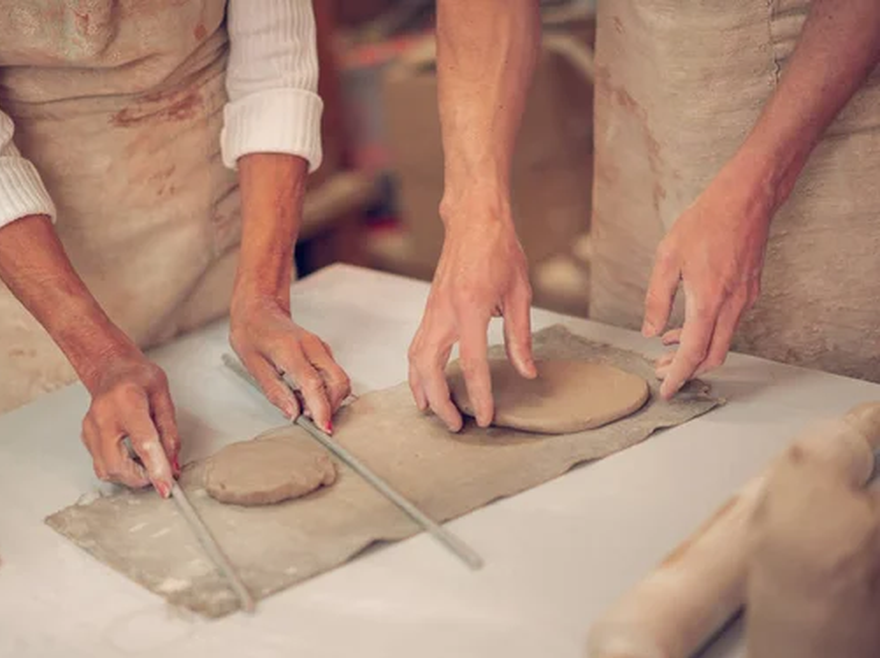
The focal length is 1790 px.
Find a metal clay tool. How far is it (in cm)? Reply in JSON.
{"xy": [373, 481], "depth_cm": 140.6}
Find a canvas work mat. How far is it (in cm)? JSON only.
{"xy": [352, 500], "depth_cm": 139.1}
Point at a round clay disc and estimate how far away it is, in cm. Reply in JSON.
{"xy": [555, 395], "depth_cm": 149.1}
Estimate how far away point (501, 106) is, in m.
1.615
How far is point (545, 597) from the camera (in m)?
1.261
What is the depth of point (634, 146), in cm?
166.6
